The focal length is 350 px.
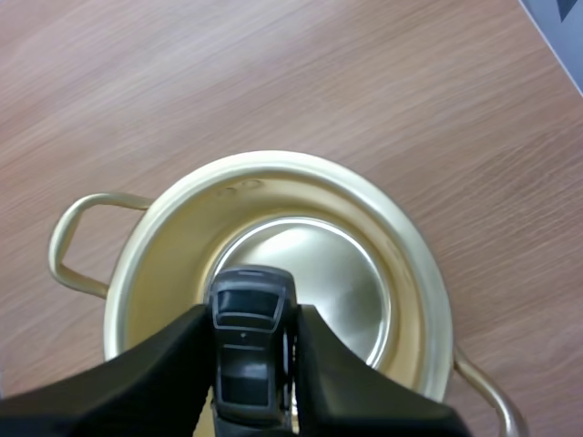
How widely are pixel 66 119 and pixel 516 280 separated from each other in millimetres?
346

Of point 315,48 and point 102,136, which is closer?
point 315,48

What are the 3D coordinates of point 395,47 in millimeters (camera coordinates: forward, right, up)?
(230, 67, 115)

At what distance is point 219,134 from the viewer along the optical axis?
9.97 inches

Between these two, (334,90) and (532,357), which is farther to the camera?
(334,90)

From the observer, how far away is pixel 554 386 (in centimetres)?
18.8

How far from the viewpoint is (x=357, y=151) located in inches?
8.96

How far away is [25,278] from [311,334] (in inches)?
11.32

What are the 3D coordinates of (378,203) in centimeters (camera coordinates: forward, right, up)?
(15.3, 3.7, 0.8)

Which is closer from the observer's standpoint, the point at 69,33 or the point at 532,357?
the point at 532,357

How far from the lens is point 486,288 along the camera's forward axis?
0.201m

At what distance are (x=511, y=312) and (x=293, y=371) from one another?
15.1 centimetres

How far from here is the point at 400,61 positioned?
0.228m

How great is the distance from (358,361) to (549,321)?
6.80 inches

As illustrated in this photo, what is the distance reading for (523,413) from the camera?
0.621 feet

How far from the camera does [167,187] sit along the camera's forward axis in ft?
0.846

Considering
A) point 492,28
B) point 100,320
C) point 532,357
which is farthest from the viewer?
point 100,320

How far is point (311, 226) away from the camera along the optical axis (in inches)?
8.87

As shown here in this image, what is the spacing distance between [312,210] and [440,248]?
7.9 centimetres

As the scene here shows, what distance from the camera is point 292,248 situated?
0.744 feet

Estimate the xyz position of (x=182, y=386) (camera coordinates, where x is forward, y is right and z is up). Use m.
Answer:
(0.087, -0.028, -0.041)

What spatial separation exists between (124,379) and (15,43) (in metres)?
0.379

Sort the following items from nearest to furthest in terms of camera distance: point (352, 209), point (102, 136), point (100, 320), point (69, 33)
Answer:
point (352, 209) < point (100, 320) < point (102, 136) < point (69, 33)
